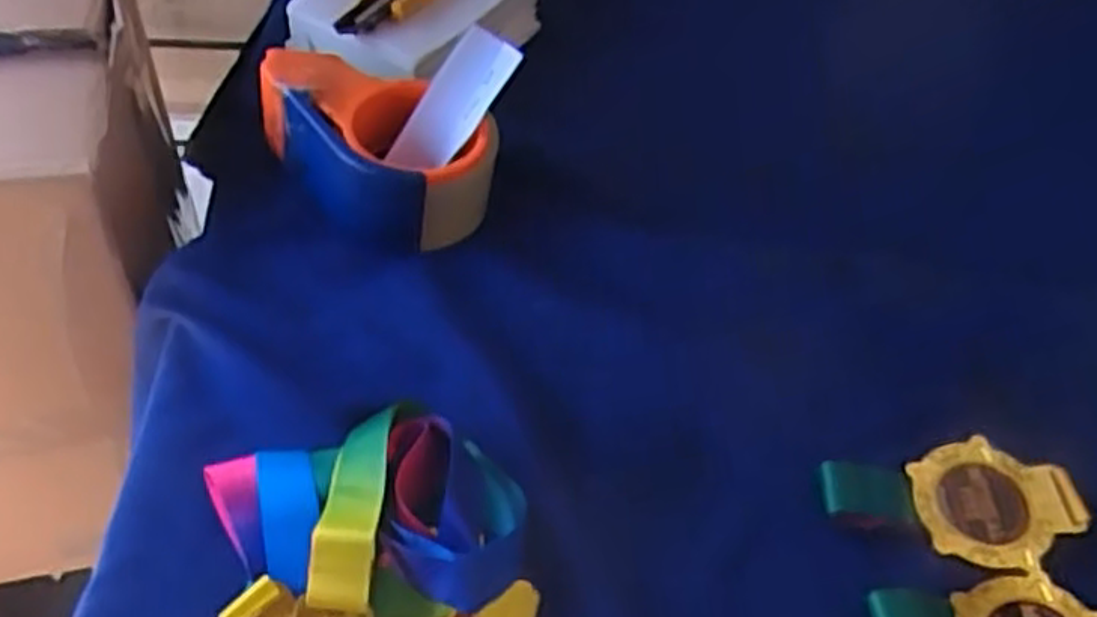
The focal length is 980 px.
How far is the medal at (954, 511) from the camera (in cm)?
44.0
